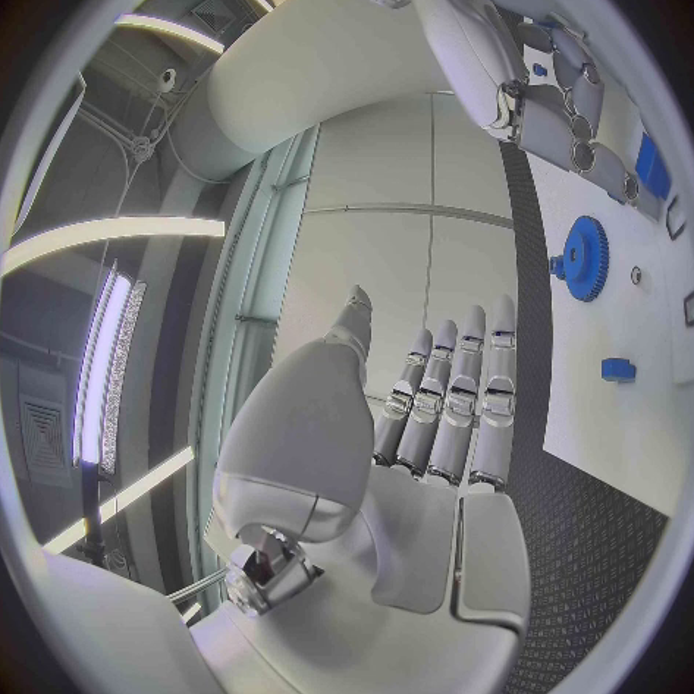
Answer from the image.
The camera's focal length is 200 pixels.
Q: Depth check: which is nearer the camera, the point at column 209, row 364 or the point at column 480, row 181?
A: The point at column 480, row 181.
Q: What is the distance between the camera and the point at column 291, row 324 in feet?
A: 4.3 ft.
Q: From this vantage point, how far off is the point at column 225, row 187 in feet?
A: 6.0 ft.
